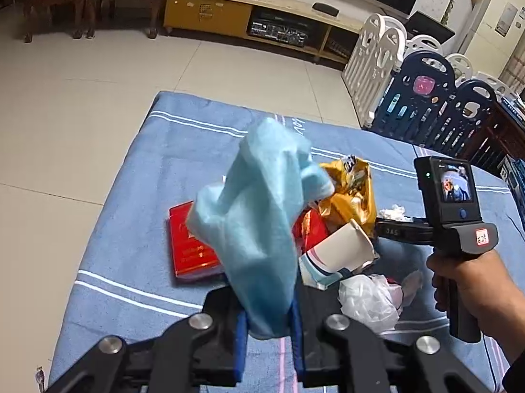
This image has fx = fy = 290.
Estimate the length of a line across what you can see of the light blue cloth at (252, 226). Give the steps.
True span: about 5.6 cm
Edges: (233, 291), (284, 125)
Span in the image = sqrt((284 - 233)^2 + (291 - 125)^2) = 174 px
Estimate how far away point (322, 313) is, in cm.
8.4
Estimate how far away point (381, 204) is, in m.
0.47
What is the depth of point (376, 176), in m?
0.52
